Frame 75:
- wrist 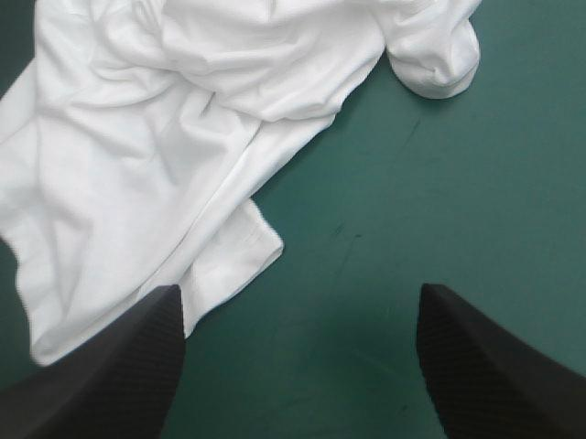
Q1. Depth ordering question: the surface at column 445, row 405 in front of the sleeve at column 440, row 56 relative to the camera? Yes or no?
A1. Yes.

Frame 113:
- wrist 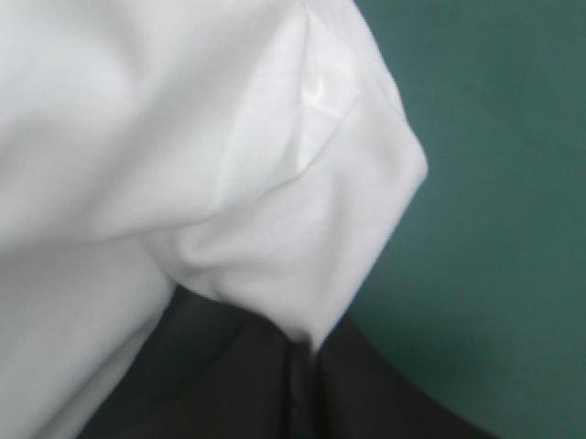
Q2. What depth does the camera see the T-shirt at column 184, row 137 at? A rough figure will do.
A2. Approximately 4 inches.

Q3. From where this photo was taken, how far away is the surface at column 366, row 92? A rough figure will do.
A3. Approximately 5 inches.

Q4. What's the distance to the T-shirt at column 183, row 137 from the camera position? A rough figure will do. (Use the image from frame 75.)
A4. Approximately 12 inches.

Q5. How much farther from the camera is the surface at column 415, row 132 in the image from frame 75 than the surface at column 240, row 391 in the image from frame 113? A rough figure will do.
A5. 9 inches.

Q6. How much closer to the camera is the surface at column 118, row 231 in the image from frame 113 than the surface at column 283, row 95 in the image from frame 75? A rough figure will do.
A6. 8 inches.

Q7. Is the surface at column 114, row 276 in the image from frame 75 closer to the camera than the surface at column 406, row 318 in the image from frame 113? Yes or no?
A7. No.

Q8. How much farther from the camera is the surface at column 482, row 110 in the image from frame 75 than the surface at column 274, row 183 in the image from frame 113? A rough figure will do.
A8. 8 inches.

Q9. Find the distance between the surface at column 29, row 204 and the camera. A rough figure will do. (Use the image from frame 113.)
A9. Approximately 4 inches.

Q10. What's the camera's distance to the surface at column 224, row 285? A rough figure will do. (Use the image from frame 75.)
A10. Approximately 11 inches.

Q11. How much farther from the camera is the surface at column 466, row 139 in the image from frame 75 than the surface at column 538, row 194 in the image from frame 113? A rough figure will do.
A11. 6 inches.

